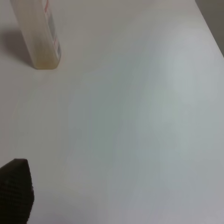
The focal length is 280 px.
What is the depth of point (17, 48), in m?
0.504
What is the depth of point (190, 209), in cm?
33.5
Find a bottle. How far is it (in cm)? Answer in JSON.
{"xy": [38, 34], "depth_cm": 42.6}
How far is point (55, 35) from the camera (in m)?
0.463
